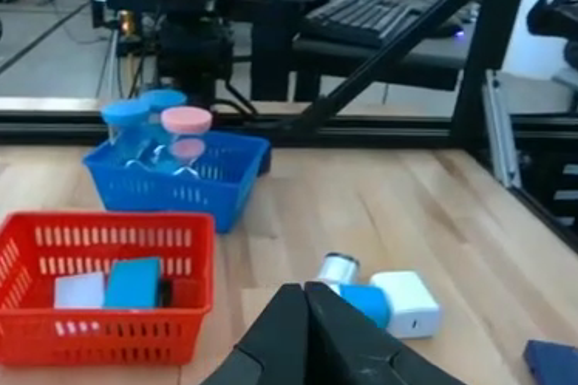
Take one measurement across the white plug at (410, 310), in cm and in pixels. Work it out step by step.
Actual size ≈ 4.9 cm
Opposite edges: (396, 271), (419, 335)
Apparent size = √((419 - 396)² + (335 - 271)²) = 68 px
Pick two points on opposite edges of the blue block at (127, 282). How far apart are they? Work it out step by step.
Actual size ≈ 3.4 cm
Opposite edges: (108, 282), (158, 282)
Apparent size = 158 - 108 = 50 px
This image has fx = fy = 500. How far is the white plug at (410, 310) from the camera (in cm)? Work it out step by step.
Distance = focal length × actual size / apparent size = 500 × 4.9 / 68 = 36.0 cm
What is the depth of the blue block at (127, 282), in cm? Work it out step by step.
Distance = focal length × actual size / apparent size = 500 × 3.4 / 50 = 34.0 cm
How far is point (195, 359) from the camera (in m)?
0.328
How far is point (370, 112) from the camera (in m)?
0.731
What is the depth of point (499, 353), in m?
0.346
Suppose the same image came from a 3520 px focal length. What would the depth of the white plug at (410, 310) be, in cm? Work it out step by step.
Distance = focal length × actual size / apparent size = 3520 × 4.9 / 68 = 253.6 cm
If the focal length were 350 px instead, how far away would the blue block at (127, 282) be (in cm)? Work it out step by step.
Distance = focal length × actual size / apparent size = 350 × 3.4 / 50 = 23.8 cm
